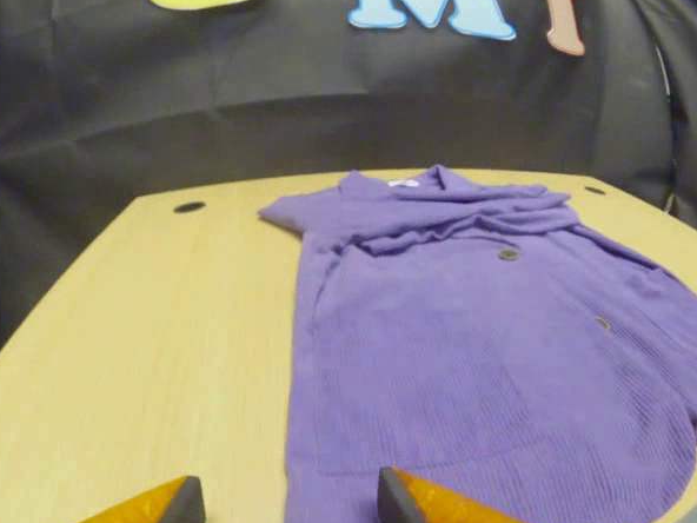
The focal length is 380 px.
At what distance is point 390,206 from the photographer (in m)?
0.56

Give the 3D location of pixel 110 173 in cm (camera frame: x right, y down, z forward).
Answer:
(-54.9, -25.9, 74.6)

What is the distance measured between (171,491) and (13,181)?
1032mm

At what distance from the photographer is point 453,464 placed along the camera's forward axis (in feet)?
0.61

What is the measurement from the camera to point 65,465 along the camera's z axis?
0.16m

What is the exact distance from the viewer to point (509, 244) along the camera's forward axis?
480 mm

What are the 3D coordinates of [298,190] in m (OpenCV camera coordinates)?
(-0.094, -0.160, 0.722)

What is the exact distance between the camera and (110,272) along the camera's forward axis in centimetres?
41.9

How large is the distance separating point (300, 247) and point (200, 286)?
143 mm

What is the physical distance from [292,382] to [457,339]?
0.463ft

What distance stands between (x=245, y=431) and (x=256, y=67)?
79.2 cm

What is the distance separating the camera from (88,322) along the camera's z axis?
0.32 meters

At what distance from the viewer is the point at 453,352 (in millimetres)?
284

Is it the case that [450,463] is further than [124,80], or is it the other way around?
[124,80]

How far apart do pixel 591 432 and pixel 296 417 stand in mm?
208

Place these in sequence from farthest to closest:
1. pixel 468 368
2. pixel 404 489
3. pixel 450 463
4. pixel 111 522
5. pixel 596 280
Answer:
pixel 596 280 > pixel 468 368 > pixel 450 463 > pixel 404 489 > pixel 111 522

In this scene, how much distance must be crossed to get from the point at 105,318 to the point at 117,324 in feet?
0.07

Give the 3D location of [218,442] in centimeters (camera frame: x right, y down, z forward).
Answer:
(-7.9, 12.8, 20.0)

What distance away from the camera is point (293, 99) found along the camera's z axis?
2.483 feet

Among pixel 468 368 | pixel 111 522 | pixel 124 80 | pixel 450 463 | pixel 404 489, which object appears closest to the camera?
pixel 111 522

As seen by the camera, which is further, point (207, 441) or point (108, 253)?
point (108, 253)

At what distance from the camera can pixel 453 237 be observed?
0.50 meters

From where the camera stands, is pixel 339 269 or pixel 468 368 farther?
pixel 339 269
